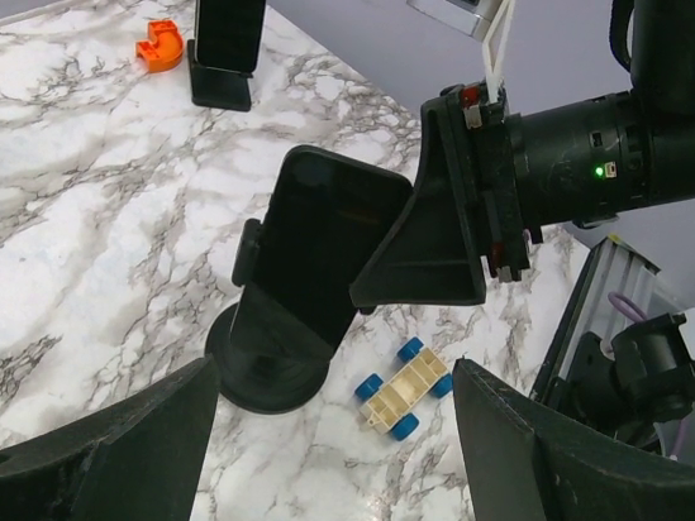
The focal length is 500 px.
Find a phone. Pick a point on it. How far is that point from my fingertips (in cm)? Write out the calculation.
Where the fingertips would meet: pixel (334, 372), depth ≈ 14.9 cm
Phone: pixel (227, 24), depth ≈ 54.1 cm
Ahead = object depth - fingertip depth = 54.1 - 14.9 = 39.2 cm
Right of the fingertips ≈ -13.5 cm
Down from the fingertips ≈ -33.3 cm
Straight-line distance = √(ahead² + right² + down²) = √(39.2² + (-13.5)² + (-33.3)²) = 53.2 cm
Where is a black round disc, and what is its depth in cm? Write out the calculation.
Pixel: (263, 385)
Edge pixels: (208, 337), (307, 400)
Apparent size = √((307 - 208)² + (400 - 337)²) = 117 px
Actual size ≈ 10.3 cm
Distance = focal length · actual size / apparent size = 500 · 10.3 / 117 = 44.0 cm
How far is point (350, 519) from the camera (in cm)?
40.8
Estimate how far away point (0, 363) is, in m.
0.373
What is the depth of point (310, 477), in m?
0.413
